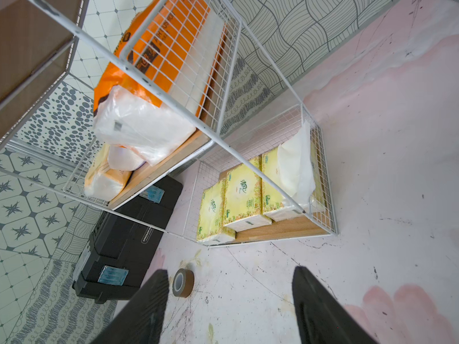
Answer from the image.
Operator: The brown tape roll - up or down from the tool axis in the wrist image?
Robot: Down.
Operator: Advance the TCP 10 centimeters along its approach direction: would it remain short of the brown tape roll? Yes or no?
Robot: Yes.
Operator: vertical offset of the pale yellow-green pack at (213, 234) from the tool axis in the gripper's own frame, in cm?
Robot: Down 21.0 centimeters.
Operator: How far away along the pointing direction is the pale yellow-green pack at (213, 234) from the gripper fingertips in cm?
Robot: Roughly 24.2 centimeters.
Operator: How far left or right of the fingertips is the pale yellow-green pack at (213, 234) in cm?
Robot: Left 3.5 centimeters.
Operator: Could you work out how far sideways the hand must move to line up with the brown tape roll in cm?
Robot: Left 10.9 centimeters.
